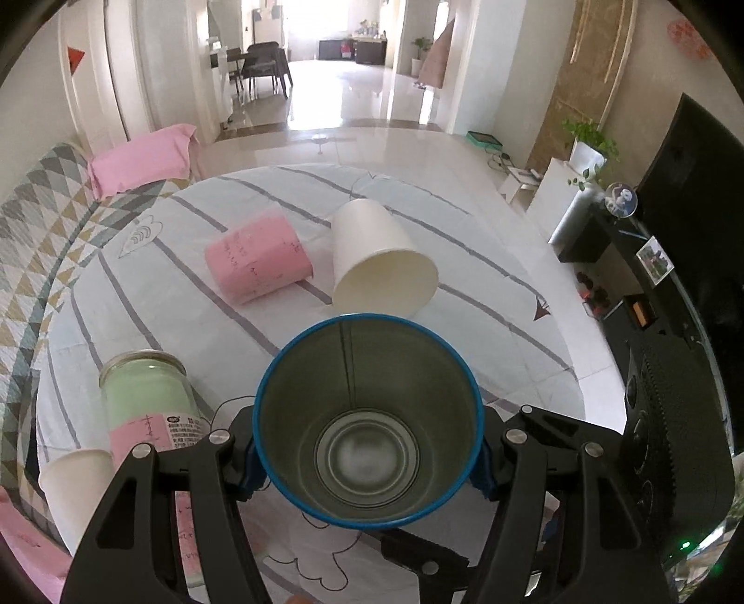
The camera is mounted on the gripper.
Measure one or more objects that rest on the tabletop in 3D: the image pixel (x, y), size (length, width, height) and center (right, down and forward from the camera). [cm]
white paper cup: [378, 268], [8.3, 6.8, 6.7], [0.5, -3.6, 21.1] cm
pink paper packet: [265, 255], [7.1, 4.1, 5.6], [-8.4, -2.7, 20.1] cm

